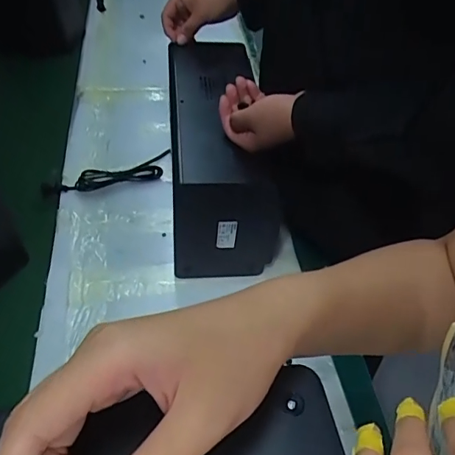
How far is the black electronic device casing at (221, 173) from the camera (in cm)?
74.1
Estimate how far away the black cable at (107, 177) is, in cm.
81.8
